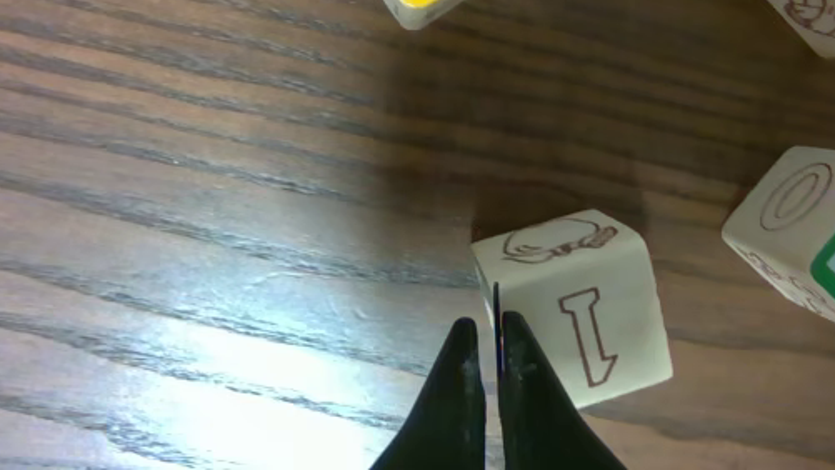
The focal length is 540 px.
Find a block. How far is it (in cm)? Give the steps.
Pixel: (570, 270)
Edge pixels: (550, 220), (602, 398)
Span in pixels = √((602 - 550)² + (398 - 220)²) = 185 px
Physical span ≈ 3.8 cm
Depth = focal length · physical span / span in pixels = 540 · 3.8 / 185 = 11.1 cm
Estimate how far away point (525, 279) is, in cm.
10.5
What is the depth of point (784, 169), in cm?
13.0
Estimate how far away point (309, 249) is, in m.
0.12
